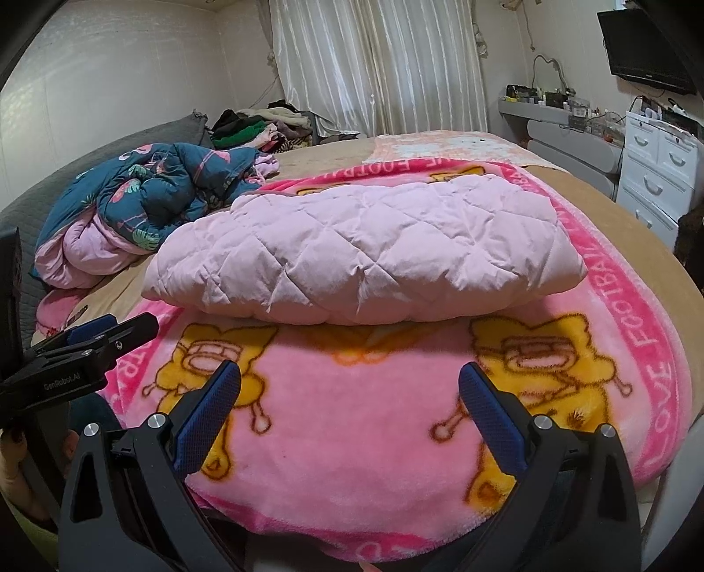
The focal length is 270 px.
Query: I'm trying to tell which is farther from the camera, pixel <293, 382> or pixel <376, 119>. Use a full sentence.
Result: Out of pixel <293, 382> and pixel <376, 119>, the one further from the camera is pixel <376, 119>.
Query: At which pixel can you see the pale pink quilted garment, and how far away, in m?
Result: <365, 251>, 0.251 meters
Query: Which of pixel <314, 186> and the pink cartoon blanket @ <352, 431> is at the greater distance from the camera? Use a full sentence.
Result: Of pixel <314, 186> and the pink cartoon blanket @ <352, 431>, the one with the larger depth is pixel <314, 186>.
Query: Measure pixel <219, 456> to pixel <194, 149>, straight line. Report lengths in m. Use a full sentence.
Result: Measured in 3D, the distance from pixel <219, 456> to pixel <194, 149> is 1.020 meters.
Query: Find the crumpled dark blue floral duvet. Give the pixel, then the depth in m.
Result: <145, 198>, 0.717 meters
